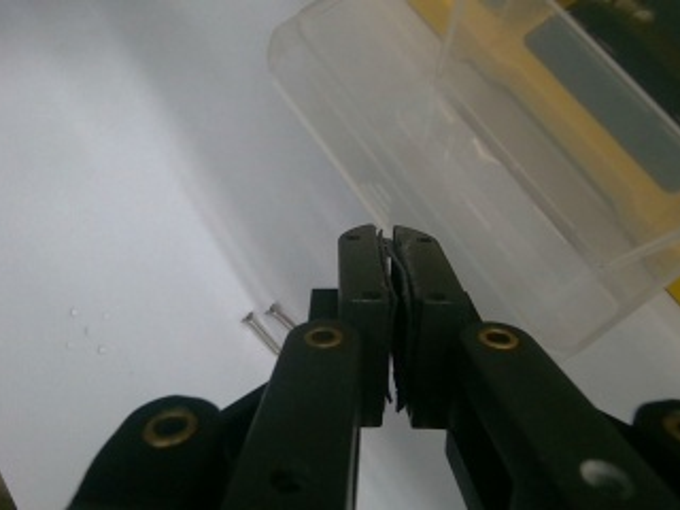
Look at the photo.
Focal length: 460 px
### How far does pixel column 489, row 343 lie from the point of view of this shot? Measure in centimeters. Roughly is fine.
around 7 cm

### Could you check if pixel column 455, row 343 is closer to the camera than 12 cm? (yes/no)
yes

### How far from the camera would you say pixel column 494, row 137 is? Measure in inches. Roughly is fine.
around 9 in

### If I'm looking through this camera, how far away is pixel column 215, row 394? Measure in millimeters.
around 200 mm

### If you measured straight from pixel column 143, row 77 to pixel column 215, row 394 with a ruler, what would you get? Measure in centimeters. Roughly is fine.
around 17 cm

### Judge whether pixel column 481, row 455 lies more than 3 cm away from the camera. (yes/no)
yes

